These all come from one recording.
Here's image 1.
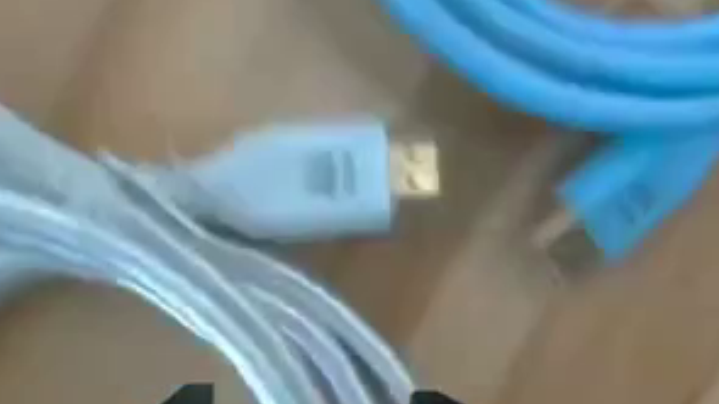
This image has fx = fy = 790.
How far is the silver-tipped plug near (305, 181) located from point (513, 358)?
62mm.

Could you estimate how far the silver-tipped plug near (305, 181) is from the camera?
135mm.

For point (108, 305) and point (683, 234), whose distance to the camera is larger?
Point (683, 234).

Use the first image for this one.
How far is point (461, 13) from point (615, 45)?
28mm.

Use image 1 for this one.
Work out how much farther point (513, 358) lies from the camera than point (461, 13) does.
24mm.

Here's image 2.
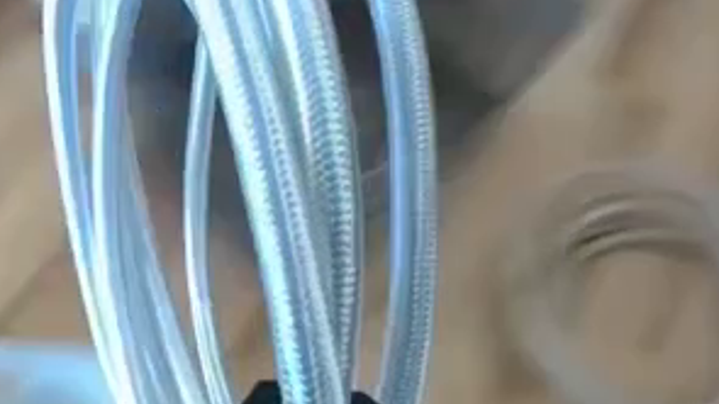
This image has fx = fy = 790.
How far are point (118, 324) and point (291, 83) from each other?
68mm.

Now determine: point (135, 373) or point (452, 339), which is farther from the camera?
Point (452, 339).

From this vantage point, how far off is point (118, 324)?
137mm.

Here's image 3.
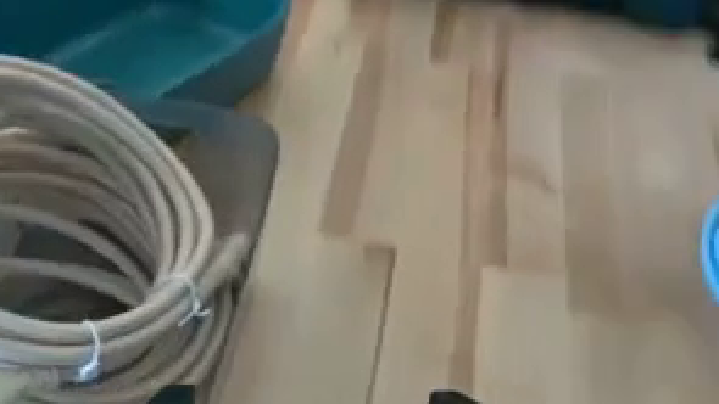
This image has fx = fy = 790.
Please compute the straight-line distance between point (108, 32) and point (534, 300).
332mm.

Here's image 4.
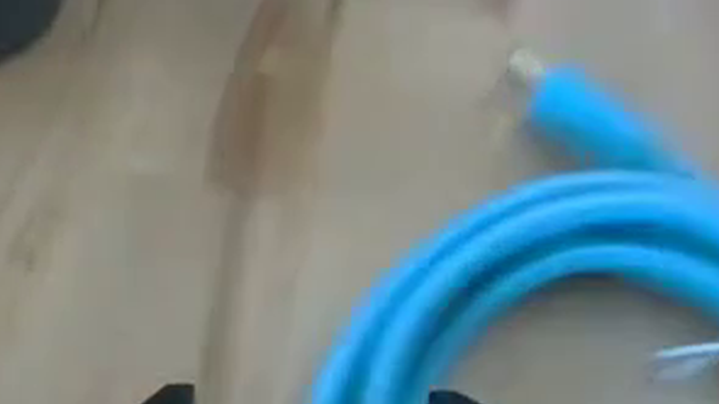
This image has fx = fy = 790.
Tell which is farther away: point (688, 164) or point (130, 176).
Point (688, 164).

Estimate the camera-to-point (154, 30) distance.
190mm.

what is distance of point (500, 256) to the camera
164mm.

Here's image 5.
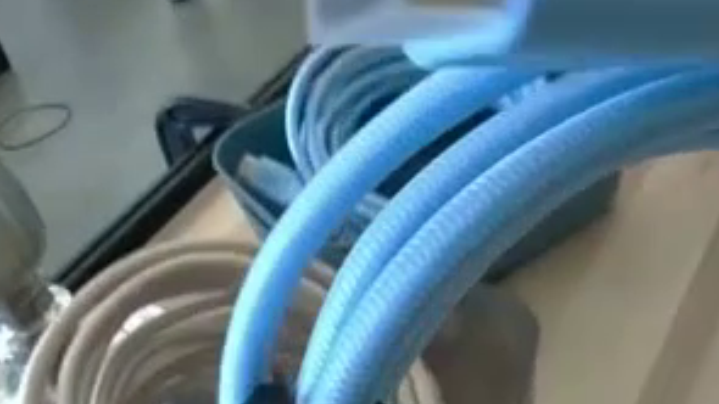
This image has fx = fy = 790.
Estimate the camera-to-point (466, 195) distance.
92mm.

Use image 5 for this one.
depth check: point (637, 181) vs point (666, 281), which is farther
Point (637, 181).

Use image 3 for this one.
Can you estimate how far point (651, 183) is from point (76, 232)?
329mm.

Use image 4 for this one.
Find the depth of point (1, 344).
145mm.

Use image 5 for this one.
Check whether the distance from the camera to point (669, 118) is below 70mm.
Nope.

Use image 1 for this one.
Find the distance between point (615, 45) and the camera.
148mm.

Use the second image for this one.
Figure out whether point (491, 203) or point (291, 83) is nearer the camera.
Point (291, 83).

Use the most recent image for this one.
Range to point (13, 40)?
3638mm.

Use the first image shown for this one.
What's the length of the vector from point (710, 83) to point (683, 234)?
36mm.

